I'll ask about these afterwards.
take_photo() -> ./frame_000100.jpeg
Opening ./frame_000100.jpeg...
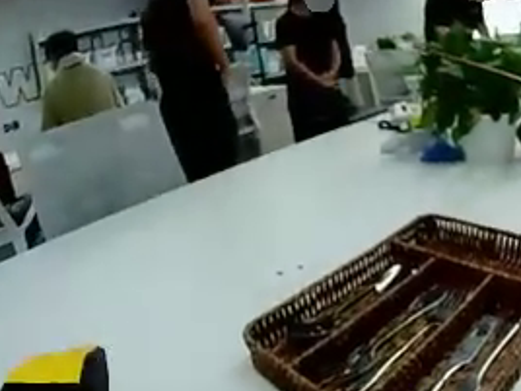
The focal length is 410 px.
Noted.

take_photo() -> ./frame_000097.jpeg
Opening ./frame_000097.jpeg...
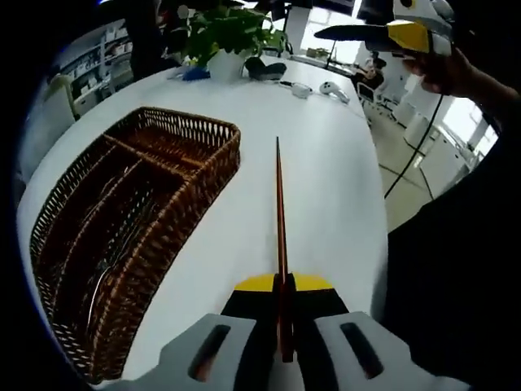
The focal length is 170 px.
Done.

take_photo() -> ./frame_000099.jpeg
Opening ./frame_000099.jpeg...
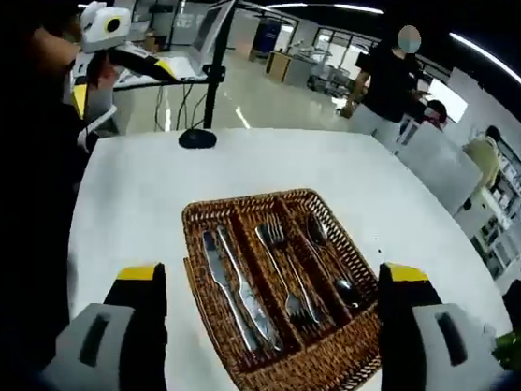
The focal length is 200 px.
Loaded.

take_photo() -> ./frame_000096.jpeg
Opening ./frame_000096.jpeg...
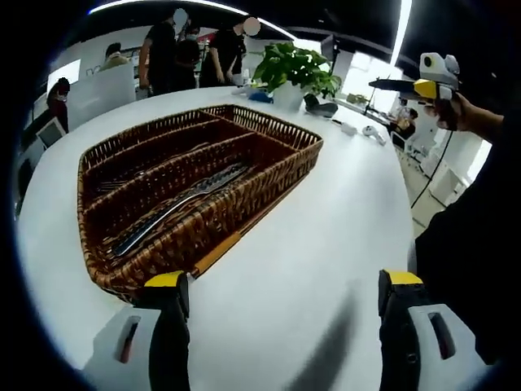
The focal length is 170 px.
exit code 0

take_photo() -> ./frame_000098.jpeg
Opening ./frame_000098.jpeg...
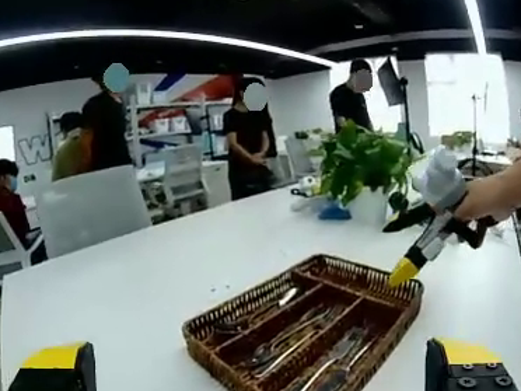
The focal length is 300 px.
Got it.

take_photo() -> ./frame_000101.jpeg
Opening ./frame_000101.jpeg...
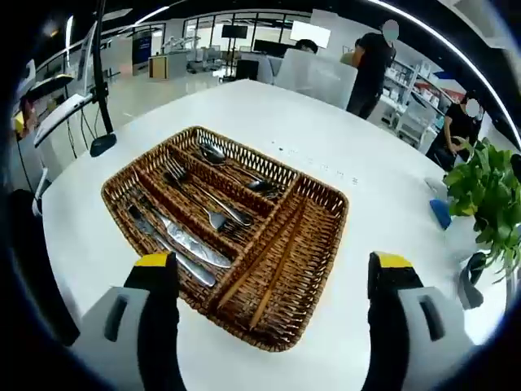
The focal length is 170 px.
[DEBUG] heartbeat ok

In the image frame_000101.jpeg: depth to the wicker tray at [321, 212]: 29cm
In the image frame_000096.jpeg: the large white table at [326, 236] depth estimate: 19cm
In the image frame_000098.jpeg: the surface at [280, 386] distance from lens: 33cm
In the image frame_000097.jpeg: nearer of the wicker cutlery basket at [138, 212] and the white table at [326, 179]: the wicker cutlery basket
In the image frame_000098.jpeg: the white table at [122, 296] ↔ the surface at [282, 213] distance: 69cm
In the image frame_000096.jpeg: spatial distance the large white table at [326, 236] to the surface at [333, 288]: 6cm
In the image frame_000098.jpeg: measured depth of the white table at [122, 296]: 60cm
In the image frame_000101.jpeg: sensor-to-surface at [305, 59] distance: 80cm
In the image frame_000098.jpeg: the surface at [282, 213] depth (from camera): 114cm
